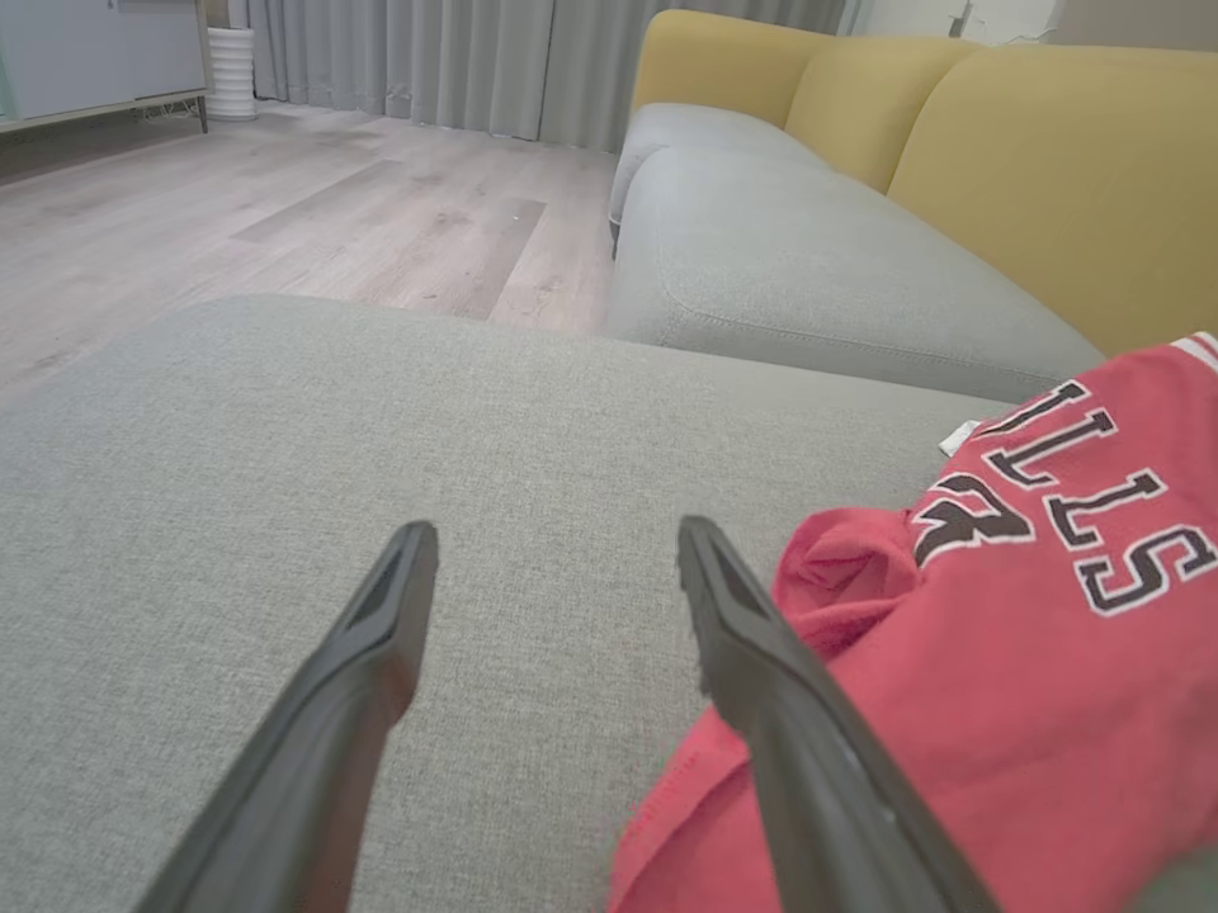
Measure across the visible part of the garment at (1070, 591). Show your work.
True span: about 17.0 cm
Opposite edges: (992, 422), (1189, 848)
Span in the image = sqrt((1189 - 992)^2 + (848 - 422)^2) = 469 px
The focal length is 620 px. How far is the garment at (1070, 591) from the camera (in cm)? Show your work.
Distance from the camera = focal length * true span / span in the image = 620 * 17.0 / 469 = 22.5 cm
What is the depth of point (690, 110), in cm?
233.4
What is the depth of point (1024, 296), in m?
0.818
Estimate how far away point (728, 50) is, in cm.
244.3
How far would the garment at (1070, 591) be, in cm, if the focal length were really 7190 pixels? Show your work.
Distance from the camera = focal length * true span / span in the image = 7190 * 17.0 / 469 = 260.6 cm
